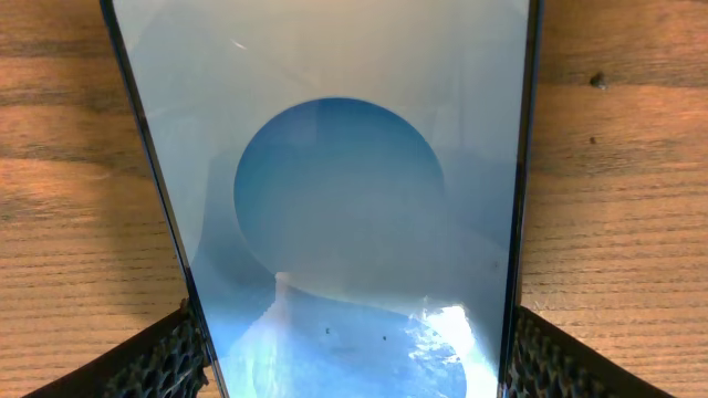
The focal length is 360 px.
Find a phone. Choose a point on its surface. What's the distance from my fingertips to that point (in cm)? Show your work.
Where the fingertips would meet: at (353, 326), depth ≈ 9.5 cm
Phone: at (333, 112), depth ≈ 7.5 cm
Forward = object depth - fingertip depth = 7.5 - 9.5 = -2.0 cm
Right of the fingertips ≈ -0.4 cm
Down from the fingertips ≈ -5.2 cm
Total distance = sqrt(forward^2 + right^2 + down^2) = sqrt((-2.0)^2 + (-0.4)^2 + (-5.2)^2) = 5.6 cm
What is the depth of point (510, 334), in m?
0.095
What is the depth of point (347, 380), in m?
0.099
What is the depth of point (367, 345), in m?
0.095
